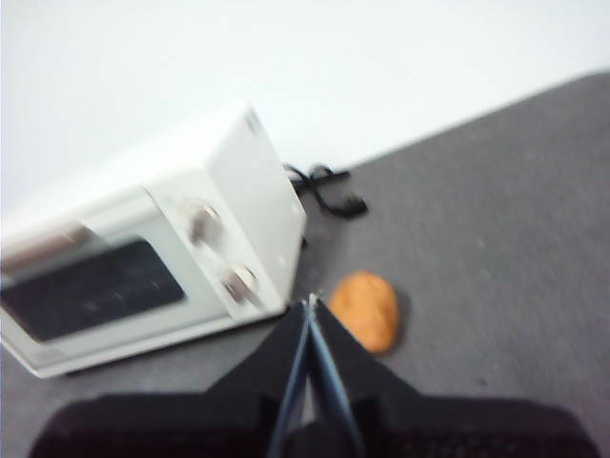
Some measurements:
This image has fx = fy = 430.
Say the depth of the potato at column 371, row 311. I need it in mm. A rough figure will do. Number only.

372

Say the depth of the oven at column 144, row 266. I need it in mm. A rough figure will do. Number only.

450

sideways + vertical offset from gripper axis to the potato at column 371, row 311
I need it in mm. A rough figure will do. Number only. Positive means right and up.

[+52, -130]

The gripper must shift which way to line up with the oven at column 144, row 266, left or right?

left

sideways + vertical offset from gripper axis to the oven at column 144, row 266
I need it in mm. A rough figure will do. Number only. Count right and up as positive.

[-175, -129]

